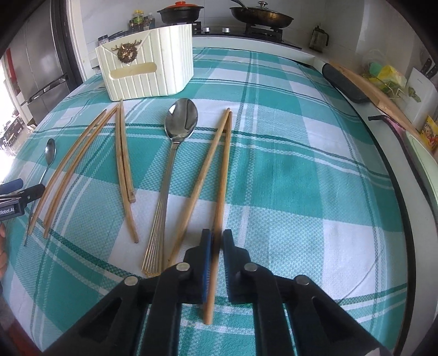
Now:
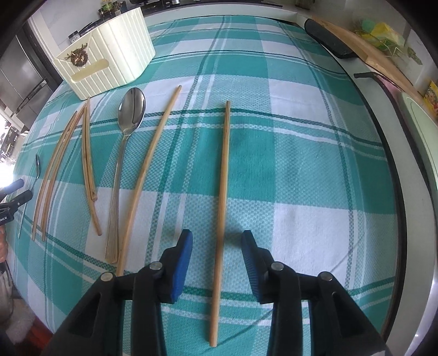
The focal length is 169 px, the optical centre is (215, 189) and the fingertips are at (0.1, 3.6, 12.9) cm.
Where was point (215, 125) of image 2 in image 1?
[267, 149]
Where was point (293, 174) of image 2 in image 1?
[333, 197]
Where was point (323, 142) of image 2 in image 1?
[350, 173]
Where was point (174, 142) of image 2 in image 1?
[231, 157]
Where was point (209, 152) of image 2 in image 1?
[267, 172]
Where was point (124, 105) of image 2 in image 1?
[176, 110]
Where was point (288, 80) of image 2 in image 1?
[318, 119]
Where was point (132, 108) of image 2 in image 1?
[184, 116]
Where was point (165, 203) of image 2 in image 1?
[226, 214]
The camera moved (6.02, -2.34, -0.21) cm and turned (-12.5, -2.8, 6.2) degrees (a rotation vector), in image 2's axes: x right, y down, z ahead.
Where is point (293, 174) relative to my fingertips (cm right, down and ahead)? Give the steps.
In image 1: (333, 197)
Lens distortion: too large to triangulate
Depth: about 13.9 cm
Right of the camera: about 6.9 cm
Down from the camera: about -1.3 cm
From the fingertips = (right, down, depth) - fingertips = (6.9, -1.3, 13.9) - (0.1, 3.6, 12.9) = (6.8, -4.9, 1.0) cm
Between the fingers? no
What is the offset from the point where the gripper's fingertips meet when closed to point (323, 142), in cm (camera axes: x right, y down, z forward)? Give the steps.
In image 1: (350, 173)
Lens distortion: too large to triangulate
Depth: about 14.8 cm
Right of the camera: about 11.5 cm
Down from the camera: about -5.0 cm
From the fingertips = (right, down, depth) - fingertips = (11.5, -5.0, 14.8) - (0.1, 3.6, 12.9) = (11.4, -8.6, 1.9) cm
Between the fingers? no
